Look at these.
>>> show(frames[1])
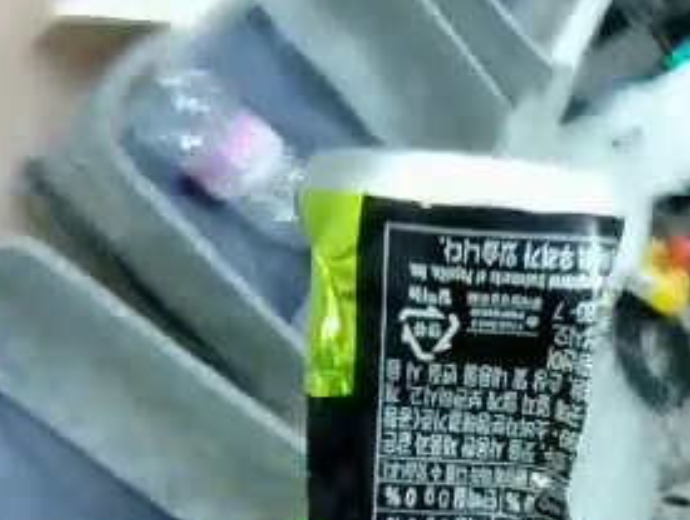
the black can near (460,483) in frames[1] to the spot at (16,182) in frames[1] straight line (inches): 17.1
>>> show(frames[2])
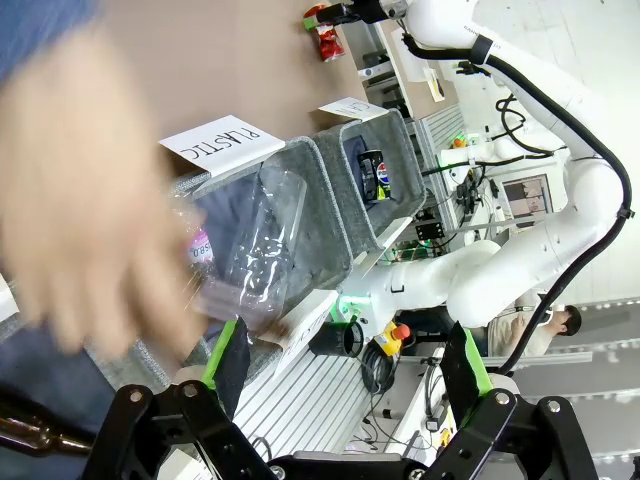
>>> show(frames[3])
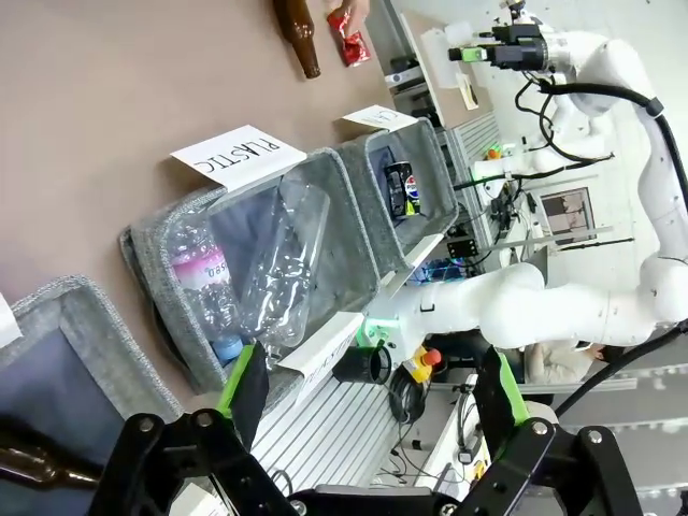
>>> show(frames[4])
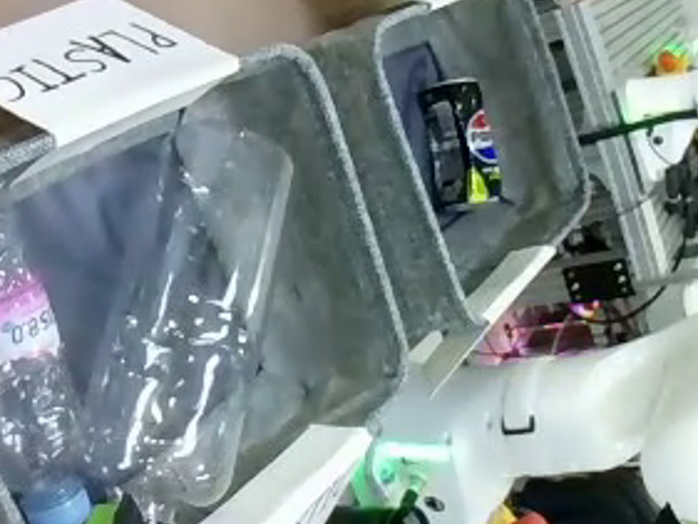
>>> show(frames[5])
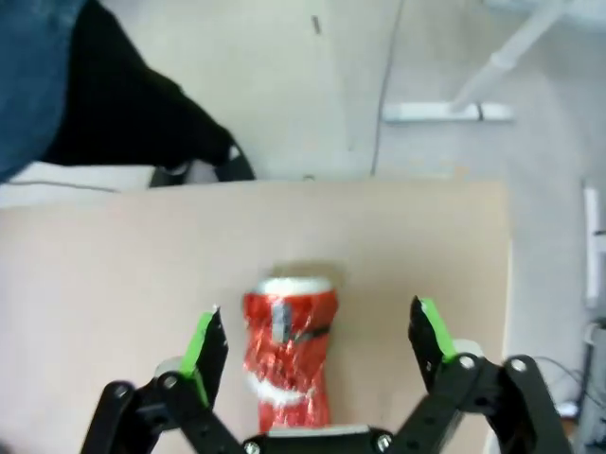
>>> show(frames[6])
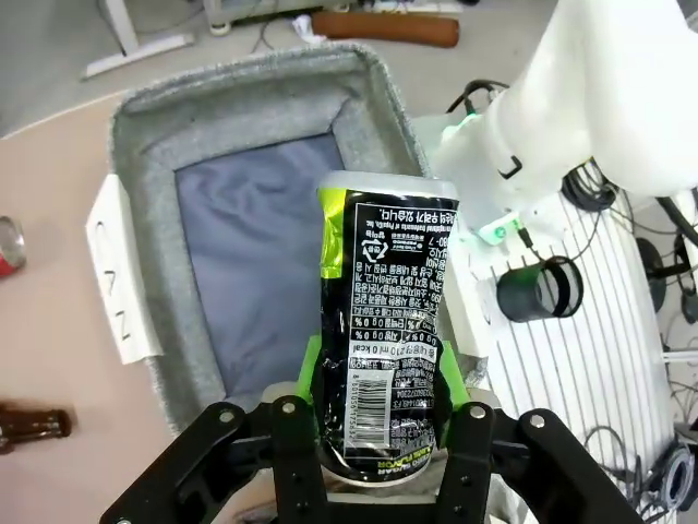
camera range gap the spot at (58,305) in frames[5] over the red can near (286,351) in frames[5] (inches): 2.5
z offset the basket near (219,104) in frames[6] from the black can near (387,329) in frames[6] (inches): 7.0
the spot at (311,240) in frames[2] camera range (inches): 22.7
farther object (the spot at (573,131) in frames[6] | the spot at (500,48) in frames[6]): spot at (500,48) in frames[6]
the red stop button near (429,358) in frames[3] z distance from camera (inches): 38.1
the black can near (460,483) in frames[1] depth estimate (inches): 5.1
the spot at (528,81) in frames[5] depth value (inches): 40.7
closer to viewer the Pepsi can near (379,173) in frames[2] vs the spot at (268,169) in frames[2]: spot at (268,169) in frames[2]
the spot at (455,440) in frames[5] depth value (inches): 8.2
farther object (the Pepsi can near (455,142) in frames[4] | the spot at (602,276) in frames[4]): spot at (602,276) in frames[4]
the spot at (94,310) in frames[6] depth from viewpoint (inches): 12.3
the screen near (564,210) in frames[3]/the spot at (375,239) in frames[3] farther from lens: screen near (564,210) in frames[3]
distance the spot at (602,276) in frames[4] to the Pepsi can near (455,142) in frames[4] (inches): 50.5
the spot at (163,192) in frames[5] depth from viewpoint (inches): 9.0
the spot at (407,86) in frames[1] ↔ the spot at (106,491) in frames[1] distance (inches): 14.8
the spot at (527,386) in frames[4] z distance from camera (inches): 32.2
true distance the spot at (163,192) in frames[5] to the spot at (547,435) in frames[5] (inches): 9.7
